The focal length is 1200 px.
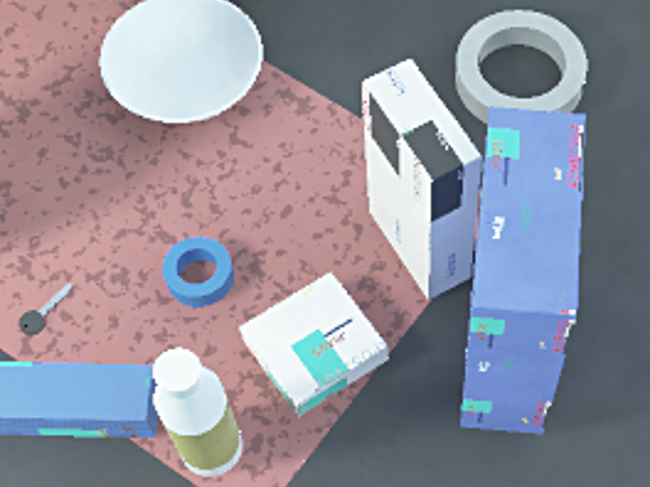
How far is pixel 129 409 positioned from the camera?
2.895 feet

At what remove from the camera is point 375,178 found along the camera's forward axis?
3.040ft

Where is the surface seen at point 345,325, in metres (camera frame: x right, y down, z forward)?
(0.016, 0.063, 0.915)

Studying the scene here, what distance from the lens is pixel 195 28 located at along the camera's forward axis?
108.4 centimetres

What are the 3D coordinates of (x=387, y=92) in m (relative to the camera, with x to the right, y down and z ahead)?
(0.044, -0.104, 0.835)

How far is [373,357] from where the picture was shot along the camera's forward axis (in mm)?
906

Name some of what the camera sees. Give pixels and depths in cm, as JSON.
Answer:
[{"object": "bowl", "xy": [180, 57], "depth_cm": 107.8}, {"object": "box", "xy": [419, 178], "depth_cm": 81.9}]

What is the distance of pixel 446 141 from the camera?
81.3 centimetres

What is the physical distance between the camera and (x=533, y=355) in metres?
0.767

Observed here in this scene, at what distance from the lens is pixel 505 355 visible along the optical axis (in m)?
0.773

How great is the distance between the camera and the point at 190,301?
0.953 meters
